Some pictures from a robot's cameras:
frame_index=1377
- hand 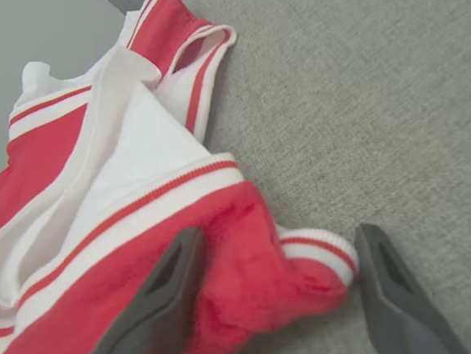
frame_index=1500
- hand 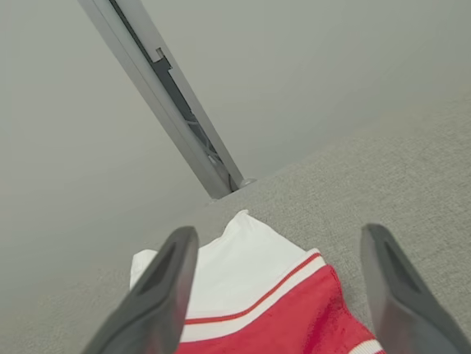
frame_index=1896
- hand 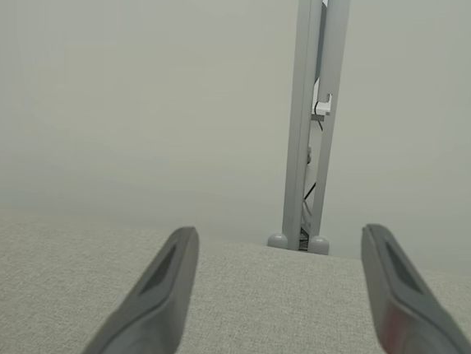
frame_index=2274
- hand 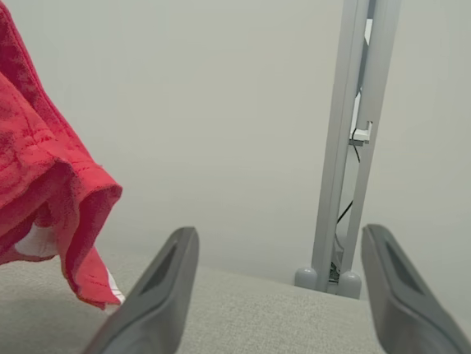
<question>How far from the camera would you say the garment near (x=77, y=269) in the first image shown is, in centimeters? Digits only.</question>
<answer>12.2</answer>
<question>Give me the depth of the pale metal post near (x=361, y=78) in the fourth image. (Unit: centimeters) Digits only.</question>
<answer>58.7</answer>
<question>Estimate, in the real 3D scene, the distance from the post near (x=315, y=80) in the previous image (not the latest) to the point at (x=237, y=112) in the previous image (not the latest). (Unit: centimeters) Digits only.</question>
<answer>13.7</answer>
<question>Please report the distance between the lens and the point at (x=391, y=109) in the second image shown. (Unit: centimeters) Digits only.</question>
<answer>69.0</answer>
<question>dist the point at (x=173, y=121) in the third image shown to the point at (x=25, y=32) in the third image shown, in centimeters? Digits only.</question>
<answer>28.1</answer>
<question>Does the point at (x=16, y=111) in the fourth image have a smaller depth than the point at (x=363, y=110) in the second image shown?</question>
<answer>Yes.</answer>
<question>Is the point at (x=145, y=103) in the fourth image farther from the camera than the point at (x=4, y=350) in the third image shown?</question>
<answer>Yes.</answer>
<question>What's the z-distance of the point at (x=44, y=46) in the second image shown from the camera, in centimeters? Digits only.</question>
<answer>62.6</answer>
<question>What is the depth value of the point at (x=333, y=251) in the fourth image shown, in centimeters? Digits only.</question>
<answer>67.9</answer>
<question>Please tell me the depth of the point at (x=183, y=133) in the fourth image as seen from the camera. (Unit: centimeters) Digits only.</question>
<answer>67.6</answer>
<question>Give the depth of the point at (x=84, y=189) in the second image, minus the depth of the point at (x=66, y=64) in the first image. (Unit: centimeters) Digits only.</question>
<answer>12.0</answer>
